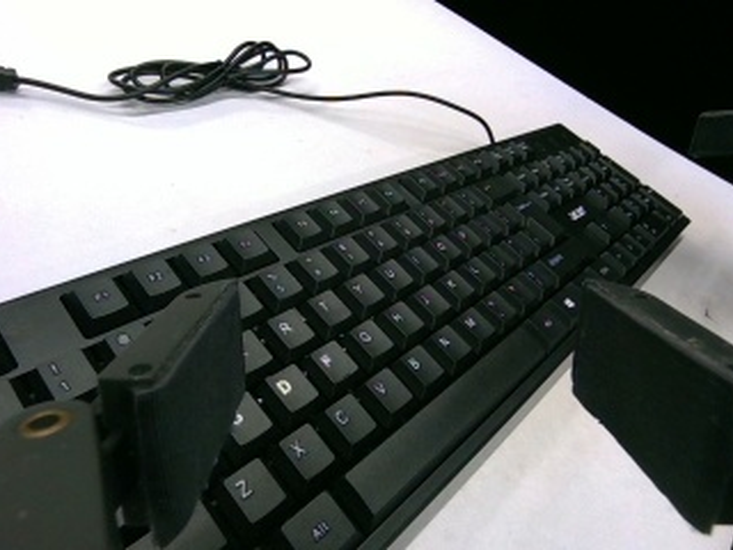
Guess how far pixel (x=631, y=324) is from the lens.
roughly 0.085 metres

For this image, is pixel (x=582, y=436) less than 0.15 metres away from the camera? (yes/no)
no

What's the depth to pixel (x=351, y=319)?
roughly 0.187 metres

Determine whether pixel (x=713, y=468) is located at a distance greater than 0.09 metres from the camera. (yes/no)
no

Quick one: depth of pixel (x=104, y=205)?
roughly 0.214 metres

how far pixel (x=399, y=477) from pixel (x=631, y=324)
roughly 0.094 metres

